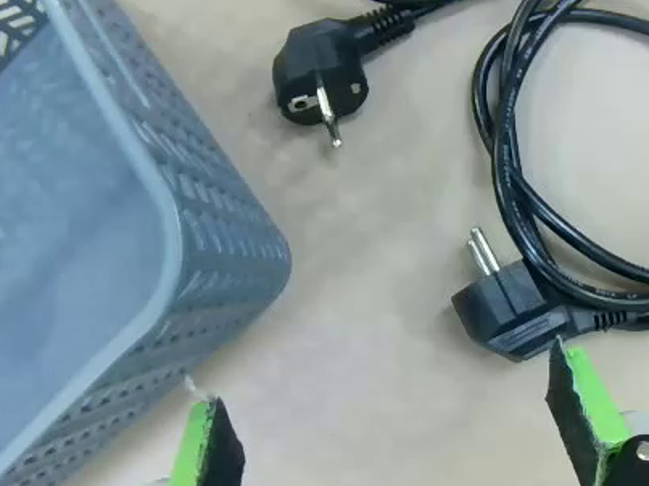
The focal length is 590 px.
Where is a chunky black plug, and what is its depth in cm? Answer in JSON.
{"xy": [509, 314], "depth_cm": 20.9}
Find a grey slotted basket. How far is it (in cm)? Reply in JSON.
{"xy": [76, 245], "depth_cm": 25.6}
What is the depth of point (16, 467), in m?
0.14
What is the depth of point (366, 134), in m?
0.25
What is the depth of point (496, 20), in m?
0.25
